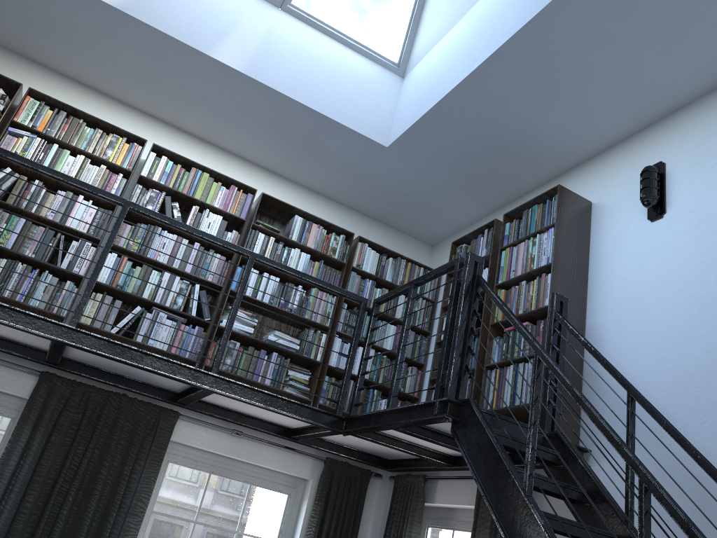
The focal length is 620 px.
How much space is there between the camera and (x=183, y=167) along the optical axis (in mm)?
4871

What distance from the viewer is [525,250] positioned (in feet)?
13.5

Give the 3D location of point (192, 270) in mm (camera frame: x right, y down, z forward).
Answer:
(-1212, 189, 4521)

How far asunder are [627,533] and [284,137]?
11.6 feet

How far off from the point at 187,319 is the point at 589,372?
273cm

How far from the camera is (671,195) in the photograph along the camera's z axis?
3538mm

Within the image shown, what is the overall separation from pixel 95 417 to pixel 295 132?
2.47 m

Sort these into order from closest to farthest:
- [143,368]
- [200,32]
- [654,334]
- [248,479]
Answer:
[654,334], [143,368], [200,32], [248,479]

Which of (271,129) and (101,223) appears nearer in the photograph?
(101,223)

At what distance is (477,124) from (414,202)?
120cm

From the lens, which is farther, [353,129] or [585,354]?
[353,129]

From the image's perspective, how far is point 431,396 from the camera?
446cm

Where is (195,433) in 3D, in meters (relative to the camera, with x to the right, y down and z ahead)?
(-1.16, 1.35, 4.42)

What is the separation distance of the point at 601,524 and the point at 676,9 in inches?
99.8

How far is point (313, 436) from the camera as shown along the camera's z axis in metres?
4.39

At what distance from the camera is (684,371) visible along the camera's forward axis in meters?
3.02

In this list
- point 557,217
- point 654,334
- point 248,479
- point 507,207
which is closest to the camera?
point 654,334

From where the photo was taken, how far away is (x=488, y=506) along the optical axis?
259 cm

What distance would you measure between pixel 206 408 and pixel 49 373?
1.07 meters

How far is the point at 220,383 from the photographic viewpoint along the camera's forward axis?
3695 millimetres

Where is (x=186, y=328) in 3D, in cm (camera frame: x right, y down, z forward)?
(-121, 60, 436)

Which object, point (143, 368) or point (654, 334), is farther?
point (143, 368)

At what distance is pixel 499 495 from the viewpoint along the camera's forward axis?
2579mm
